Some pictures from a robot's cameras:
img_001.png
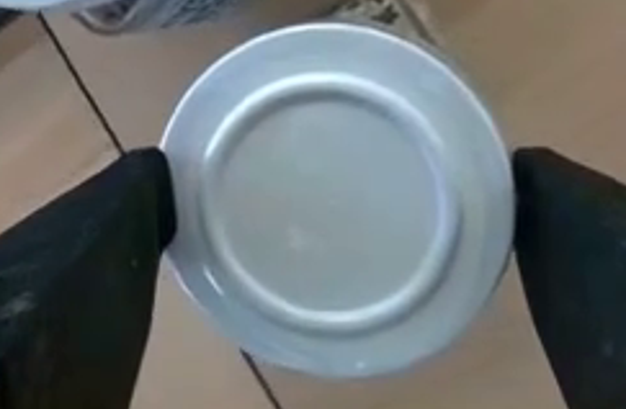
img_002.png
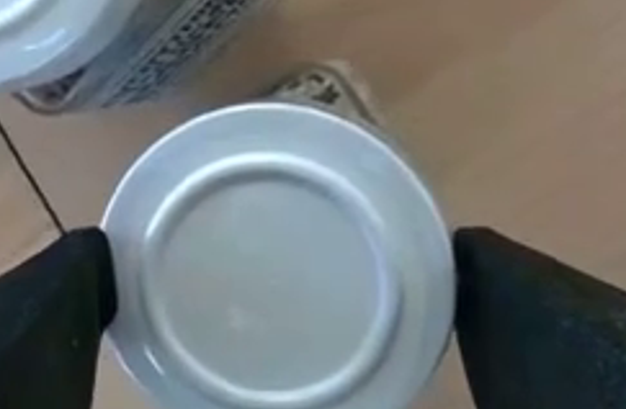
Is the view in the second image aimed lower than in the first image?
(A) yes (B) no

B

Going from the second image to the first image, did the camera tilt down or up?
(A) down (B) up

A

